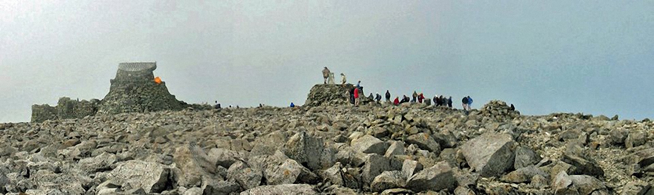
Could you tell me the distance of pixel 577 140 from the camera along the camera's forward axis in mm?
9961

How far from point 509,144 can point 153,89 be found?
82.7 ft

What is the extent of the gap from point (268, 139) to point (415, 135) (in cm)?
228

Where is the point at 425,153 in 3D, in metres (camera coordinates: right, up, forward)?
(1.41, -0.80, 8.64)

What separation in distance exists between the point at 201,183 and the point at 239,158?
868 millimetres

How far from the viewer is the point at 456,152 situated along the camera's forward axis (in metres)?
8.94

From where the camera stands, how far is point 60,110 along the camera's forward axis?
3262cm

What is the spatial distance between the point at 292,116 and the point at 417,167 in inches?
465

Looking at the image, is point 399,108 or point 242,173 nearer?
point 242,173

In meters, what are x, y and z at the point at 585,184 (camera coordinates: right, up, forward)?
(3.09, -1.04, 7.24)

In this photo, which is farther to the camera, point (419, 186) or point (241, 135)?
point (241, 135)

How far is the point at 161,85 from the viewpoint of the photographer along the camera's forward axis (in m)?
30.9

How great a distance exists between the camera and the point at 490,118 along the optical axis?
17.4m

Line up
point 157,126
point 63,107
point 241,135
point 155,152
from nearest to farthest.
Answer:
point 155,152, point 241,135, point 157,126, point 63,107

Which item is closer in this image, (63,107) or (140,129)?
(140,129)

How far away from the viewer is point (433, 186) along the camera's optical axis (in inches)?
260

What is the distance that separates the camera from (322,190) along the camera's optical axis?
6410mm

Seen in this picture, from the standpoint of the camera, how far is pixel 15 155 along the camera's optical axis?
373 inches

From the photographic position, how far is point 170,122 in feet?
58.7

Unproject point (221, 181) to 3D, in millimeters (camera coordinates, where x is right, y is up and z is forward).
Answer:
(-1132, -897, 6492)

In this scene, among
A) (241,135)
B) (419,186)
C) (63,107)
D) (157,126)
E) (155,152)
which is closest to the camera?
(419,186)

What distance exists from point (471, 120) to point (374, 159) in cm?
765

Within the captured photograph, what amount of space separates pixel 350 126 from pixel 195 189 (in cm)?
603
